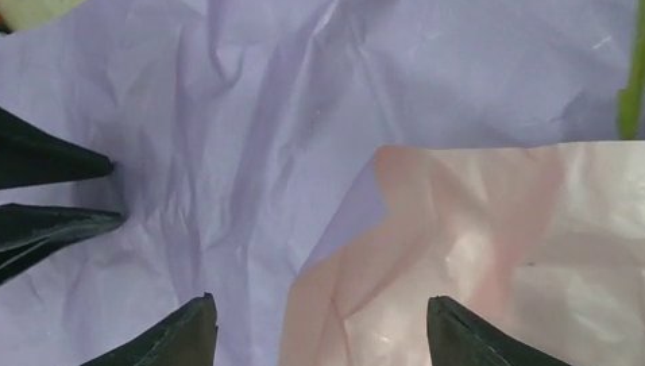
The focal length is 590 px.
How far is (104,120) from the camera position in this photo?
11.70 inches

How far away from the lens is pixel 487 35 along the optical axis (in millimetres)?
204

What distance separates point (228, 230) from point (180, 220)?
2.8 centimetres

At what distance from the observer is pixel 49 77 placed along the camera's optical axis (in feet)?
1.034

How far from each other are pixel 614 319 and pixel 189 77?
0.199 meters

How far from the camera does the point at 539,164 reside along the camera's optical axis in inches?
7.10

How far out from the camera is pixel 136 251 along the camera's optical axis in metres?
0.293

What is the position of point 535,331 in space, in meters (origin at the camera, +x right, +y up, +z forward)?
(0.063, -0.044, 0.172)

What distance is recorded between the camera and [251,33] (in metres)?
0.248

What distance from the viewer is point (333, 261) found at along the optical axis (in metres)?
0.233

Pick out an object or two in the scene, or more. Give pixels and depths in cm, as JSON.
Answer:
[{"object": "pink paper", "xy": [557, 241], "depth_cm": 16.6}]

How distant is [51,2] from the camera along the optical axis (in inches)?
12.26

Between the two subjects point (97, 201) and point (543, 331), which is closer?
point (543, 331)

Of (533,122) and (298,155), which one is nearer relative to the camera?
(533,122)

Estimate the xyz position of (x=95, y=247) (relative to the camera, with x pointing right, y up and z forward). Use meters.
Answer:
(-0.119, -0.034, 0.307)

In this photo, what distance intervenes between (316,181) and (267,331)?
70 millimetres

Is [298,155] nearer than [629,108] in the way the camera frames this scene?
No

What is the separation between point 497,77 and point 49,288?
10.40 inches
